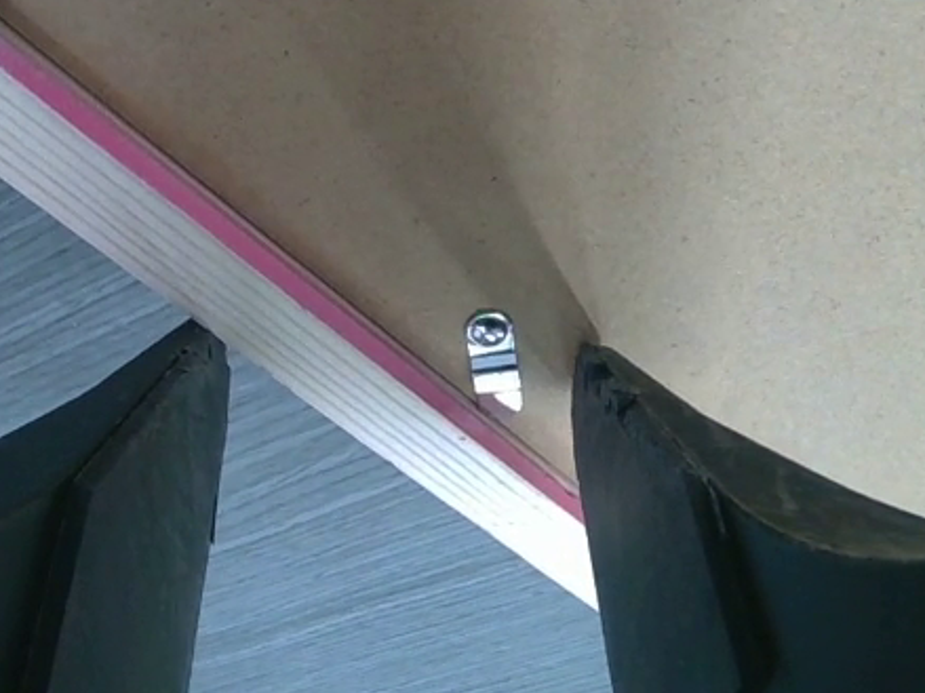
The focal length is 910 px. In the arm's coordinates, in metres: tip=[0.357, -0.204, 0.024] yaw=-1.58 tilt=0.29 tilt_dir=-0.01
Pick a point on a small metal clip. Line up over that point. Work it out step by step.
Small metal clip: pixel (489, 335)
Going straight down, the gripper lands at: (407, 310)
Error right in the picture ≈ 0.015 m
Error up in the picture ≈ -0.006 m
Picture right, in the arm's axes = (cos(yaw), sin(yaw)) = (cos(-1.58), sin(-1.58)) = (-0.009, -1.000)
Picture up, in the arm's axes = (-sin(yaw), cos(yaw)) = (1.000, -0.009)
Move = error right · picture right + error up · picture up = 0.015 · (-0.009, -1.000) + (-0.006) · (1.000, -0.009) = (-0.006, -0.015) m
Goal = tip + move = (0.357, -0.204) + (-0.006, -0.015) = (0.351, -0.219) m
Length of the move = √((-0.006)² + (-0.015)²) = 0.016 m
Lined up to begin with (within 0.02 m)? 0.016 < 0.02, so yes
